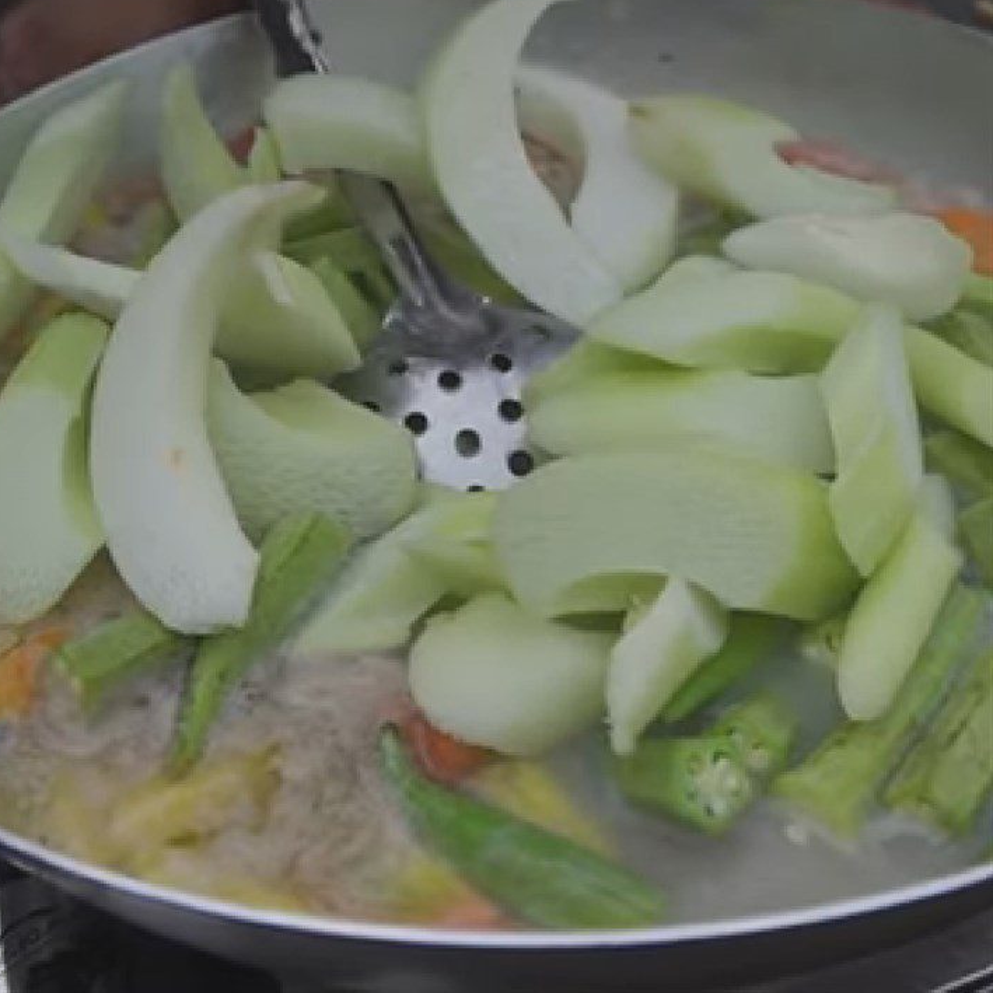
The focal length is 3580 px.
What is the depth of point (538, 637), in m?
0.84
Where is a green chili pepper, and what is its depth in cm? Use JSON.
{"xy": [516, 855], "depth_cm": 80.4}
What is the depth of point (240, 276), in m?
0.90
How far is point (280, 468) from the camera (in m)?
0.88
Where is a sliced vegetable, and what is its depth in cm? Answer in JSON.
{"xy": [170, 423], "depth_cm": 85.7}
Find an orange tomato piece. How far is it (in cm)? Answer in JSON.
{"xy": [16, 675], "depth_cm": 86.0}
